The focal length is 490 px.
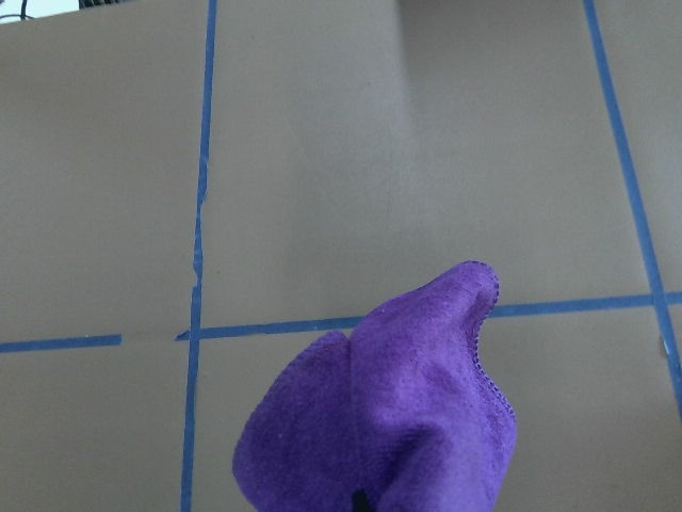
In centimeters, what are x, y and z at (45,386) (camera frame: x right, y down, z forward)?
(-27.7, 12.3, 45.9)

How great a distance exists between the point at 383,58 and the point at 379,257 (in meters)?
0.22

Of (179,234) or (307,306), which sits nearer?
(307,306)

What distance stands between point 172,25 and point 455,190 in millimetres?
381

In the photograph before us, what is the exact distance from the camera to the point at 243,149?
50.4 centimetres

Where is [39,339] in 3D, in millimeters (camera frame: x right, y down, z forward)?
(-291, 82, 474)

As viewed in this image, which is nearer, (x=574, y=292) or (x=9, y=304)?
(x=574, y=292)

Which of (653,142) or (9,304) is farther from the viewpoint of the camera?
(9,304)

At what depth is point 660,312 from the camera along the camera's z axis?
0.40 meters

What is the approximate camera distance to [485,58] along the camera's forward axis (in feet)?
1.63

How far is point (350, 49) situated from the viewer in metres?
0.52

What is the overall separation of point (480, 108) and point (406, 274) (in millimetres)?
182

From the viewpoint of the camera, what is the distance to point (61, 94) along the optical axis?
56.0 centimetres

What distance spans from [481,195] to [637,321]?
0.17m

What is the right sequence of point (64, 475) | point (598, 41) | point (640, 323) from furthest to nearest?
1. point (598, 41)
2. point (64, 475)
3. point (640, 323)

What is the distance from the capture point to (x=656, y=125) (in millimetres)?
450

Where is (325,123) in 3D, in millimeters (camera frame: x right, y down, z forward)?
(-17, -133, 500)

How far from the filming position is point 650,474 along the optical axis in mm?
370

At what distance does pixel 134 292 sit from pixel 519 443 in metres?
0.37

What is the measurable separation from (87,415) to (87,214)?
0.653 ft

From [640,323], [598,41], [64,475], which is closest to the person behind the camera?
[640,323]

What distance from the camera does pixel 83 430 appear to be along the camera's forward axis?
0.44m

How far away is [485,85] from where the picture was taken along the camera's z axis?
48.7 centimetres
